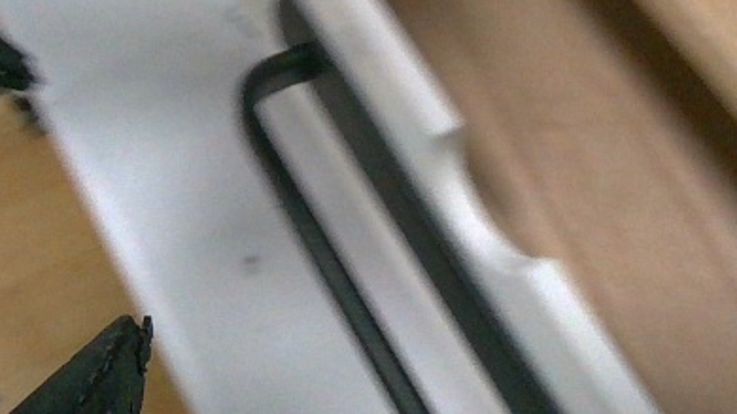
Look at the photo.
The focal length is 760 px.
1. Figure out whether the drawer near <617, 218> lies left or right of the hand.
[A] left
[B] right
[B]
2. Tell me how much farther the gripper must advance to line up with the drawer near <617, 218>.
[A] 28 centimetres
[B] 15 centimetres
[B]
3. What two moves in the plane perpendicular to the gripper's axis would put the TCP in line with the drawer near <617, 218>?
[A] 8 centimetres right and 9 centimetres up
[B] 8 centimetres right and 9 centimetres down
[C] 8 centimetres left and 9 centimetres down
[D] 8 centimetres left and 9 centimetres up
[B]
